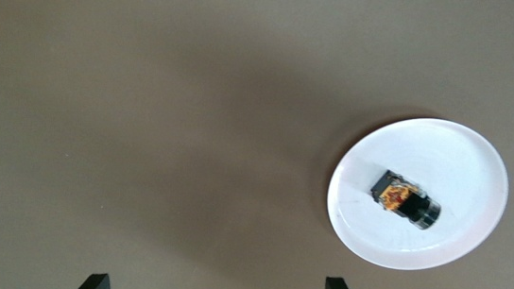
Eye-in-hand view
the plate how wide
Tell me briefly.
Something like 185 millimetres.
what is distance of the plate to the camera
Tell me briefly.
Roughly 386 millimetres.
